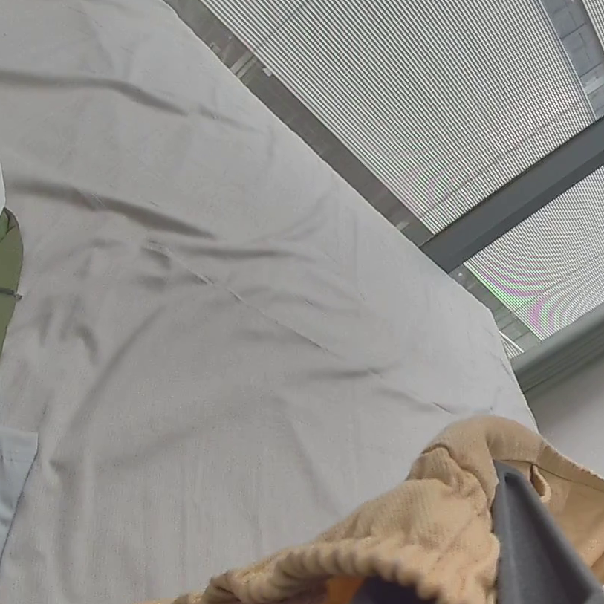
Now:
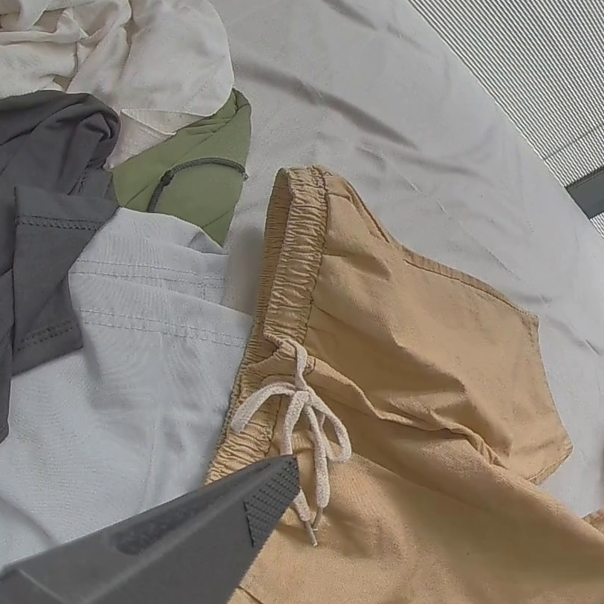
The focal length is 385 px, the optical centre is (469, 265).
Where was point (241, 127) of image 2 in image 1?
[10, 250]
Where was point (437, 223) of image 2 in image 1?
[232, 314]
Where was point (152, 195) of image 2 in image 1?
out of view
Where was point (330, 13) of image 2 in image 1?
[131, 106]
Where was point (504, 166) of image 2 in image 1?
[335, 237]
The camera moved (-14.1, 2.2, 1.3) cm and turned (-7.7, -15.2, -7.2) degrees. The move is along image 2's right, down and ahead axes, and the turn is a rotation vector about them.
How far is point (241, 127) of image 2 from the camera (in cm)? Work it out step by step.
In image 1: (10, 250)
Lens distortion: too large to triangulate
Estimated depth ≈ 28.1 cm
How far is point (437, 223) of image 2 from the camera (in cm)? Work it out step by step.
In image 1: (232, 314)
Lens distortion: too large to triangulate
Estimated depth ≈ 51.2 cm
